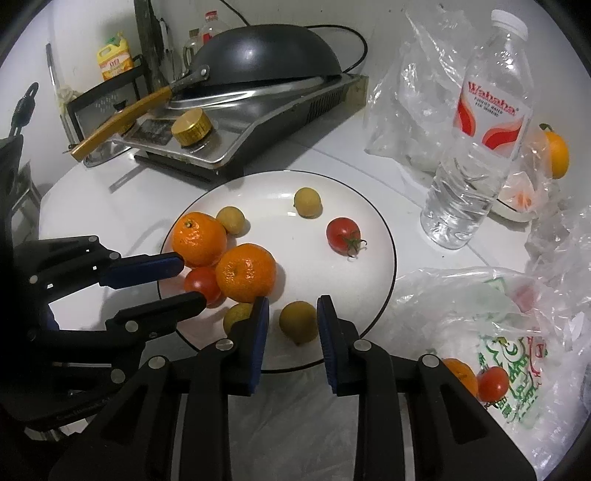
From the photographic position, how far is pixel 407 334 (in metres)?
0.14

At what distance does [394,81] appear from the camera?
0.682 feet

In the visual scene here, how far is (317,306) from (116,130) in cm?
34.6

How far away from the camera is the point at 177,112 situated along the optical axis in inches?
9.93

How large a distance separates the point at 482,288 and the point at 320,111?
0.36 meters

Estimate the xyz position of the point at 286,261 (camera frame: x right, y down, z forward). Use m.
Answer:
(-0.004, 0.015, 0.179)

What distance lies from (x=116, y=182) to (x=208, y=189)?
0.22 m

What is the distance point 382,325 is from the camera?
5.71 inches

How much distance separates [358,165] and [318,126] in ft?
0.45

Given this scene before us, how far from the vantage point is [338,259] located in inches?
6.95

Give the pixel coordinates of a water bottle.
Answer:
(477, 148)

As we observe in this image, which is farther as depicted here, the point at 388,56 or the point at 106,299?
the point at 388,56

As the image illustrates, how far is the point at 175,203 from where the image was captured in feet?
0.81

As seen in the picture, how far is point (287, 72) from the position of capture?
0.27 meters

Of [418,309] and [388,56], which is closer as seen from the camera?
[418,309]

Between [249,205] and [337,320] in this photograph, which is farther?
[249,205]

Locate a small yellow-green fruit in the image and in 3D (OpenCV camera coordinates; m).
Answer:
(298, 321), at (0.004, 0.046, 0.127)

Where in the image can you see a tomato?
(493, 383)

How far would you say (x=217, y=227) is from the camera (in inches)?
6.42

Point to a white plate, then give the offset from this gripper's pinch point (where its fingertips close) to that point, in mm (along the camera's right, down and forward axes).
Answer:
[369,207], offset (62, -64, 48)

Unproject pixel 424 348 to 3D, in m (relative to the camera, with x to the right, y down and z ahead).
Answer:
(0.093, 0.075, 0.128)
